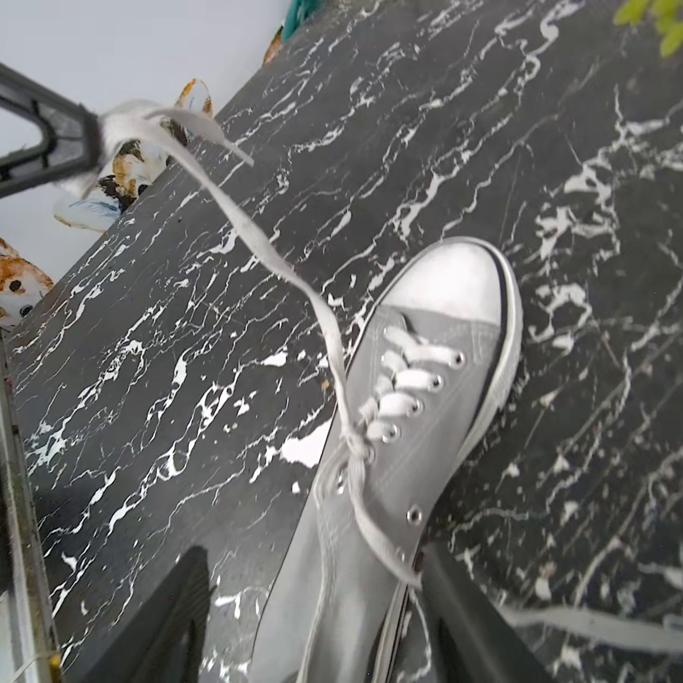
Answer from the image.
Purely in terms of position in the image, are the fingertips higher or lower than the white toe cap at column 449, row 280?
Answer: Lower
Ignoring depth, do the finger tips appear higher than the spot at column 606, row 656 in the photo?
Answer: Yes
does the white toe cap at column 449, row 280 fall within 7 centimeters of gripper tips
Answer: No
